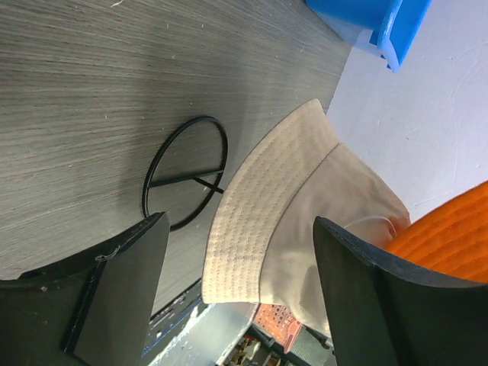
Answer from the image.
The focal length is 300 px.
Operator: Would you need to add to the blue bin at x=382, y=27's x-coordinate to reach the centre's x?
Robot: no
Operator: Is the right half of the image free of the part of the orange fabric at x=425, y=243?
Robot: no
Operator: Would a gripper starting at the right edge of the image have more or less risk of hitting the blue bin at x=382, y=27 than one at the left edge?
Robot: more
